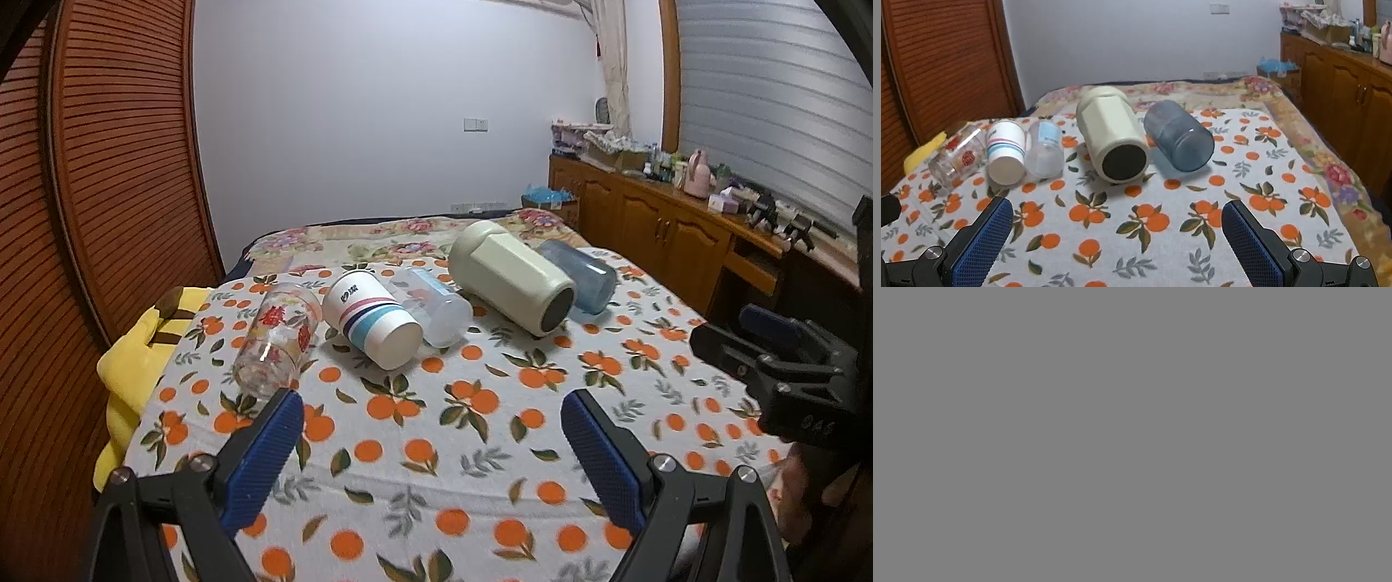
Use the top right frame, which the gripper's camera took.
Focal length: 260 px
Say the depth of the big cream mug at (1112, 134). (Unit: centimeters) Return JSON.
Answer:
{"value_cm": 29.2}
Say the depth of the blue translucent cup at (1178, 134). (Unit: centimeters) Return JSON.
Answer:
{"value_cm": 30.5}
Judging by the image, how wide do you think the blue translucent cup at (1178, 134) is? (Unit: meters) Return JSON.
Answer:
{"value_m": 0.061}
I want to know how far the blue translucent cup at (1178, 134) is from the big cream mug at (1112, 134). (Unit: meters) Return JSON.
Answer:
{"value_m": 0.081}
